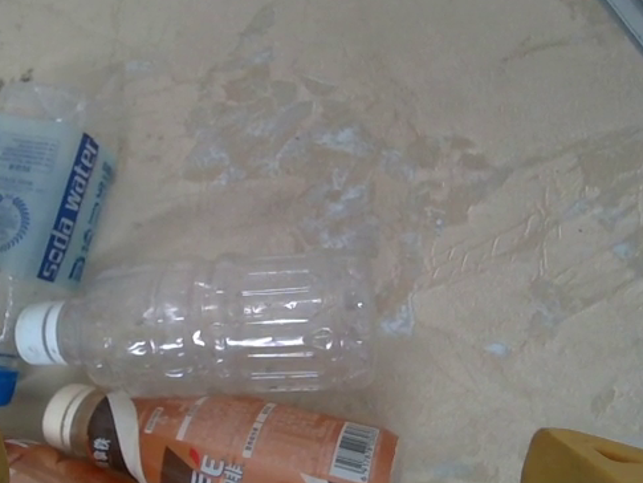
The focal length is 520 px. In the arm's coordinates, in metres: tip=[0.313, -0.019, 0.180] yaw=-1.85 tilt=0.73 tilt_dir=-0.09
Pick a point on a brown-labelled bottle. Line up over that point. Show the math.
Brown-labelled bottle: at (239, 471)
Spot straight below the gripper: (316, 422)
Offset right in the picture ~ -0.029 m
Offset up in the picture ~ -0.018 m
Picture right, in the arm's axes = (cos(yaw), sin(yaw)) = (cos(-1.85), sin(-1.85)) = (-0.276, -0.961)
Picture up, in the arm's axes = (-sin(yaw), cos(yaw)) = (0.961, -0.276)
Move = offset right * picture right + offset up * picture up = -0.029 * (-0.276, -0.961) + (-0.018) * (0.961, -0.276) = (-0.009, 0.033) m
Target = tip + move = (0.313, -0.019) + (-0.009, 0.033) = (0.304, 0.014) m
Length of the move = sqrt((-0.009)**2 + 0.033**2) = 0.034 m
Lined up before moving (within 0.02 m)? 0.034 >= 0.02, so no
